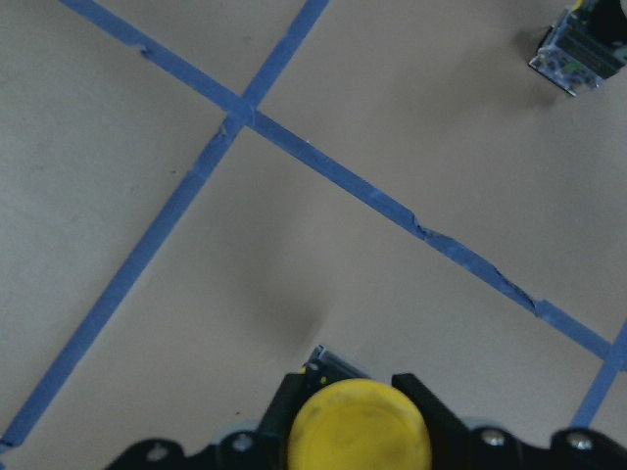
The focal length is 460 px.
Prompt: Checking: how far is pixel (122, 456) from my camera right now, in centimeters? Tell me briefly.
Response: Roughly 10.1 cm.

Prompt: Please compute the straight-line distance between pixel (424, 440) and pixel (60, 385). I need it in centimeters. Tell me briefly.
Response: approx 18.3 cm

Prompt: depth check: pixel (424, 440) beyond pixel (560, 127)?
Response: No

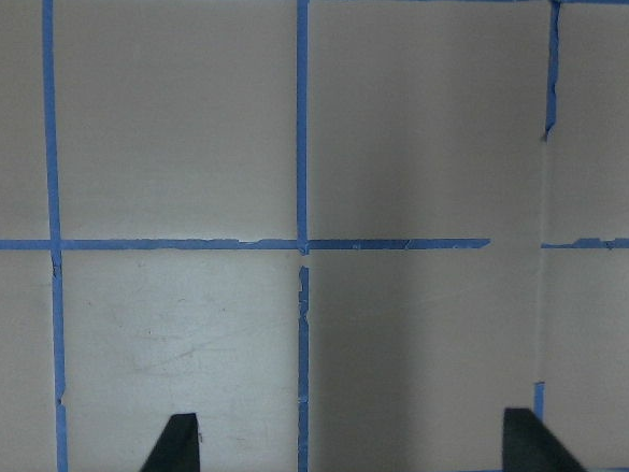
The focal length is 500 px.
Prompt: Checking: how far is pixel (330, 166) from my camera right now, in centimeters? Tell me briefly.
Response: Roughly 48.7 cm.

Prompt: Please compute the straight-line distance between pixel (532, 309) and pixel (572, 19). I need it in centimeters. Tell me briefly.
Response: approx 28.5 cm

